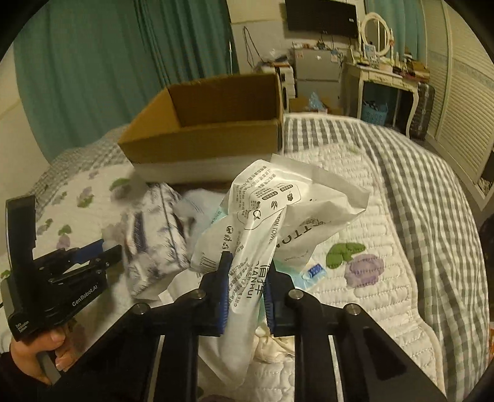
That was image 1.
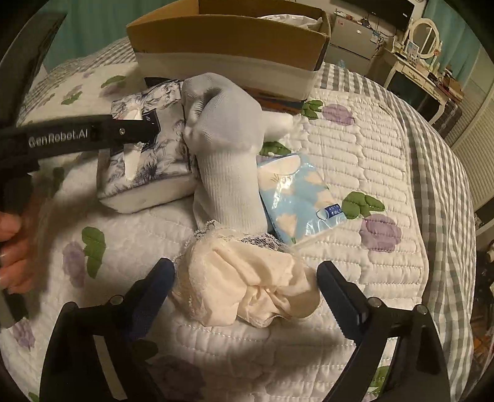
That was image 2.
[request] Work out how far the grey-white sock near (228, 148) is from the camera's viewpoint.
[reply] ~4 inches.
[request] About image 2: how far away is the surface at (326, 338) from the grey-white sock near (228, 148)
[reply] ~6 inches.
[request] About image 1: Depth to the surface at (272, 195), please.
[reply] ~5 inches.
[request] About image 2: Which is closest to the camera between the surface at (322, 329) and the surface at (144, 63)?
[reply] The surface at (322, 329).
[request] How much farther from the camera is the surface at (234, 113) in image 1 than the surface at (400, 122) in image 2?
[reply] 6 inches.
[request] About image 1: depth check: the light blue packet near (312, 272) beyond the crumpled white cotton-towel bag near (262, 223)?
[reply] Yes.
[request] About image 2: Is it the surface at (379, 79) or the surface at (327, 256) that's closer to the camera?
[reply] The surface at (327, 256).
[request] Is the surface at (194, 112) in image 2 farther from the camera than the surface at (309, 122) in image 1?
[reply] No.
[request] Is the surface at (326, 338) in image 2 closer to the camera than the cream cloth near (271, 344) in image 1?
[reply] Yes.
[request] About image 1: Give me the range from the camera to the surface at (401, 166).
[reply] ~9 inches.
